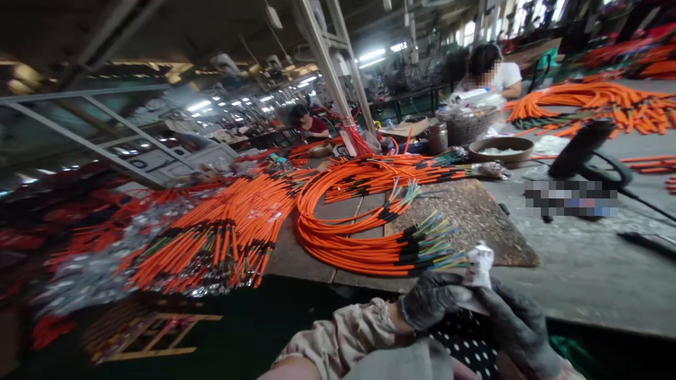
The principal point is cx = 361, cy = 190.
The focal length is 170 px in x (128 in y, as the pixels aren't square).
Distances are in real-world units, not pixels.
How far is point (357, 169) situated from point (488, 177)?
0.561 m

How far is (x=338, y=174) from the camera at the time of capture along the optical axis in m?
0.880

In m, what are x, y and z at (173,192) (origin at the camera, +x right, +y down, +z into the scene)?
(-1.538, 0.023, 1.349)

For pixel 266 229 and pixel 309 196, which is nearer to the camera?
pixel 266 229

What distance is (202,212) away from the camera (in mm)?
687

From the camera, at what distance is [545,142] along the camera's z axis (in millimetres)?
712

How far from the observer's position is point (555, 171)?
57.4 cm

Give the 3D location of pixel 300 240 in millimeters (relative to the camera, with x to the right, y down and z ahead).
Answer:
(-245, 269, 668)

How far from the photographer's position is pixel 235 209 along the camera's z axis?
0.696 meters

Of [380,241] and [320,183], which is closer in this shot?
[380,241]

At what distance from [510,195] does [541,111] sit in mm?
909

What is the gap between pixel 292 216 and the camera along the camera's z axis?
0.836 m

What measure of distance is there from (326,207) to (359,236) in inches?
23.81

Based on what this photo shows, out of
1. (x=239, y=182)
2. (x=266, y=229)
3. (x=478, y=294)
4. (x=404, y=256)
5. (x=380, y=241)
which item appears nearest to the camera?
(x=478, y=294)

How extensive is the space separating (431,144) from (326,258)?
784 mm

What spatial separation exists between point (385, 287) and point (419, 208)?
1.139ft

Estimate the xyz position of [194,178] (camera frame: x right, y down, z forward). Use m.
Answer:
(-1.613, -0.153, 1.593)

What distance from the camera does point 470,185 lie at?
650 mm

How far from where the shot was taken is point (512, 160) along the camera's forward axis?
67.4 centimetres

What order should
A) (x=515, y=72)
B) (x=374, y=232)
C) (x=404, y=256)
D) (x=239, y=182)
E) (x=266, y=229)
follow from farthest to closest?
(x=515, y=72) → (x=239, y=182) → (x=266, y=229) → (x=374, y=232) → (x=404, y=256)

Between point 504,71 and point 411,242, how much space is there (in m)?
1.819

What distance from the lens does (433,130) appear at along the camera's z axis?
740 mm

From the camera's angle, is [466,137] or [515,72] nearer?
[466,137]
